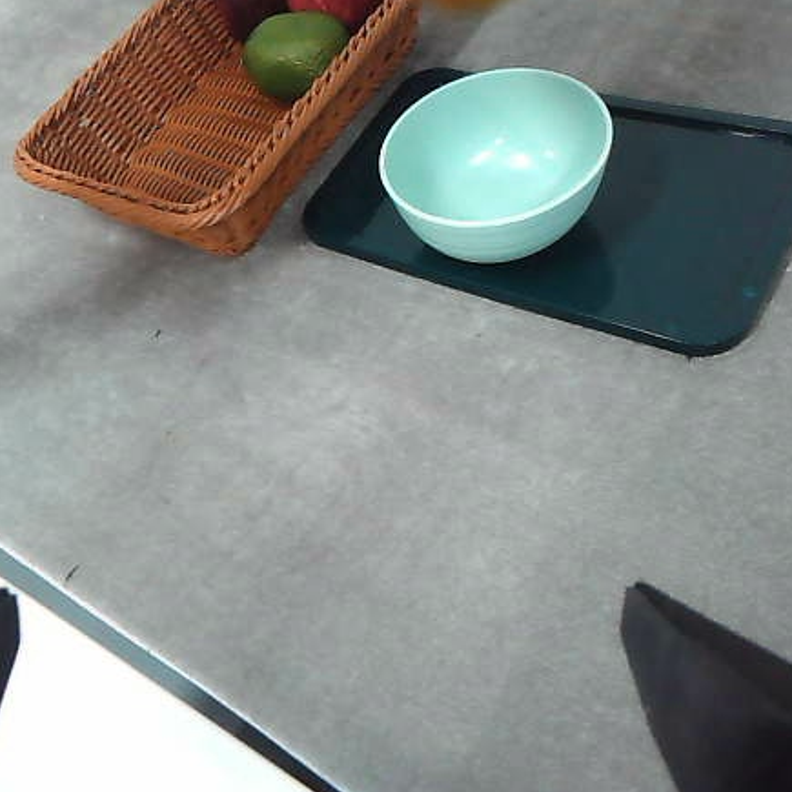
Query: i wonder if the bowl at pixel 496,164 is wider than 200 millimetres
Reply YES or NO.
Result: NO
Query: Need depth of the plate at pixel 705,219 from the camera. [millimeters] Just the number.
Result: 438
